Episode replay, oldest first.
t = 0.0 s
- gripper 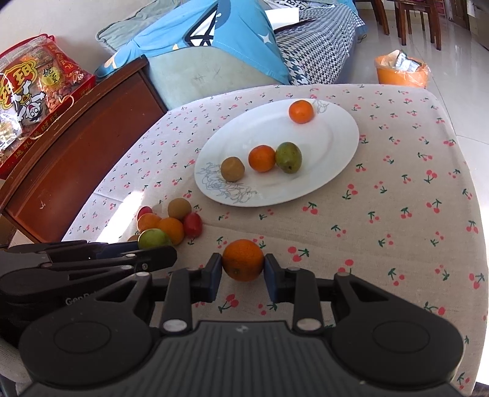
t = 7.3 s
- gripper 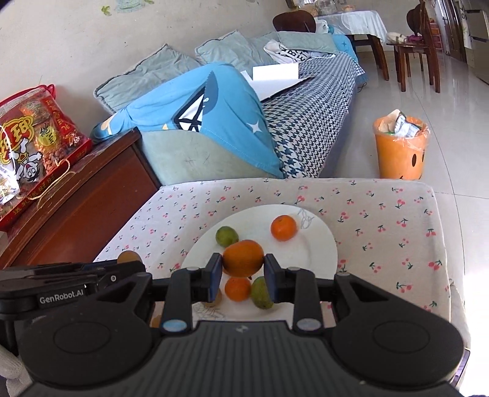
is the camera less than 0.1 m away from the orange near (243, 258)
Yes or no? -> No
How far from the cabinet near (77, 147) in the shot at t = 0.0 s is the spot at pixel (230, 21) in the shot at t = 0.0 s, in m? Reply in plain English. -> roughly 0.382 m
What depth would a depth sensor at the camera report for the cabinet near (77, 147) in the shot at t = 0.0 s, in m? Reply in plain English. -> The camera is 0.368 m from the cabinet near (77, 147) in the shot at t = 0.0 s.
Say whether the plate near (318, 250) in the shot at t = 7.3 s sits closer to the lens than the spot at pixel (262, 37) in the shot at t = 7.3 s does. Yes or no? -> Yes
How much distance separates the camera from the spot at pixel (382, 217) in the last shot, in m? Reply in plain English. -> It's 0.257 m away.
